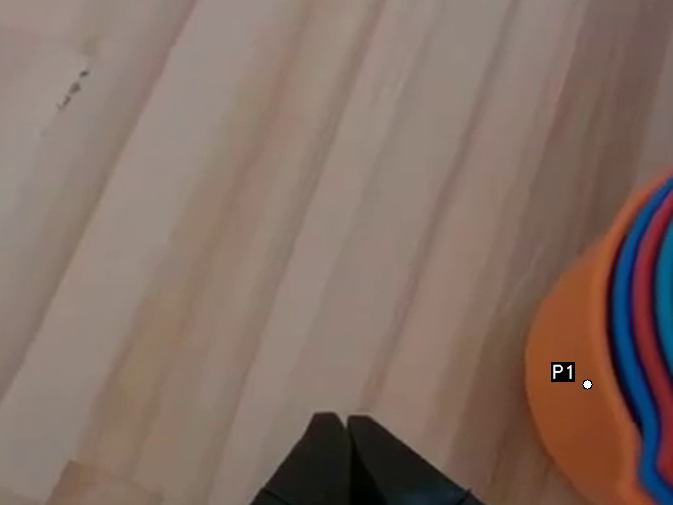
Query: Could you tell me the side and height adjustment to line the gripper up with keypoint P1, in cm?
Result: 4.7 right / 0.5 up
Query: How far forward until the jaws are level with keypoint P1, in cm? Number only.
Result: 1.9
